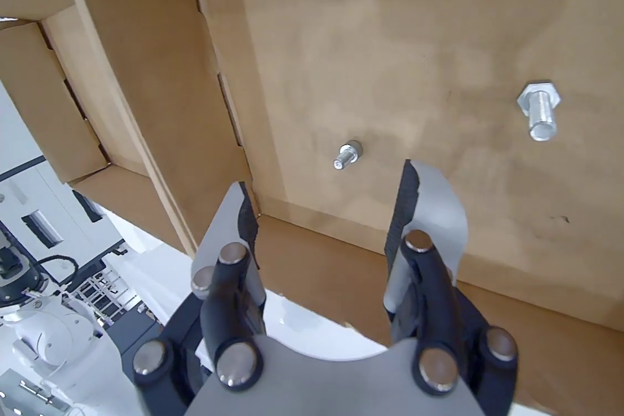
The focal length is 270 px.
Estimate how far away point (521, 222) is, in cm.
13.8
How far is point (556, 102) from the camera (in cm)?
10.1
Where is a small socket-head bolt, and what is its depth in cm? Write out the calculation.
Location: (347, 154)
Endpoints: (334, 168), (359, 143)
Size in pixels = sqrt((359 - 334)**2 + (168 - 143)**2) = 35 px
Real size ~ 2.1 cm
Distance = focal length * real size / size in pixels = 270 * 2.1 / 35 = 16.2 cm
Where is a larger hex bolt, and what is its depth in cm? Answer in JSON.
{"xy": [541, 116], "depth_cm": 8.4}
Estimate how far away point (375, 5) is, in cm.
11.9
